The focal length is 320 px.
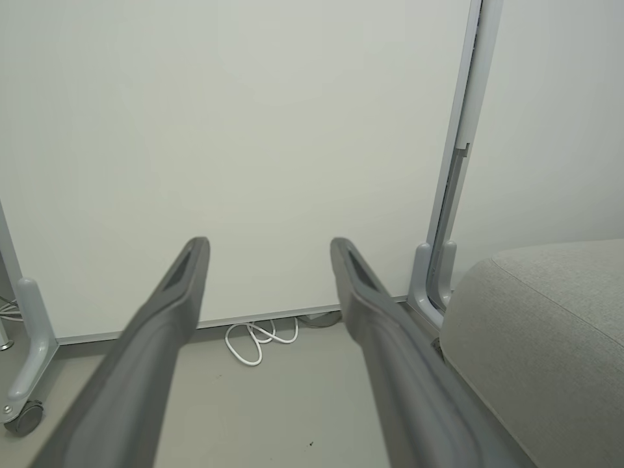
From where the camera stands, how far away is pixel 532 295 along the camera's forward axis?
1.696 ft

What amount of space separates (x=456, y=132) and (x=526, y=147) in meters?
0.21

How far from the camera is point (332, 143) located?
27.52 inches

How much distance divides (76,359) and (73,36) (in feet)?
2.38

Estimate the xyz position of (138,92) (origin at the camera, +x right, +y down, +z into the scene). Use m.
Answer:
(-0.320, -0.263, 0.549)

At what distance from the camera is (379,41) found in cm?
64.2

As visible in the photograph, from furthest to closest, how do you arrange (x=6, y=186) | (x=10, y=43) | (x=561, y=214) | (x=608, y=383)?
1. (x=561, y=214)
2. (x=6, y=186)
3. (x=10, y=43)
4. (x=608, y=383)

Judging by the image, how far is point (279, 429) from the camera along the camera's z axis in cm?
62.8

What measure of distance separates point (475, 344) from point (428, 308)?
0.30m

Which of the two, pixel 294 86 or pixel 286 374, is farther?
pixel 286 374

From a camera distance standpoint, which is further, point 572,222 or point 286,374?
point 572,222

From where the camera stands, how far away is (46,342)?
0.66m

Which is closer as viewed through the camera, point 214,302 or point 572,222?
point 214,302

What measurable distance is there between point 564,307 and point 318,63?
22.81 inches

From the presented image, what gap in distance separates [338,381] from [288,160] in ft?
1.69

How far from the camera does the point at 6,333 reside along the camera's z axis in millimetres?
796

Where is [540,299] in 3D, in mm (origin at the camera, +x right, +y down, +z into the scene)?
(341, 99, 504)

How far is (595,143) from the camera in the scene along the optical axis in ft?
2.97

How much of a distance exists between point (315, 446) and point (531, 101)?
91.1cm

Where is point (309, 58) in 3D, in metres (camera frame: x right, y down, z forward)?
(-0.005, -0.345, 0.616)

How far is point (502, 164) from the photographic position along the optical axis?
2.786 ft

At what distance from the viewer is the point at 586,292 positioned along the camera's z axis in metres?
0.48

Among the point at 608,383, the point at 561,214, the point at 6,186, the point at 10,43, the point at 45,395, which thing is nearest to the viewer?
the point at 608,383
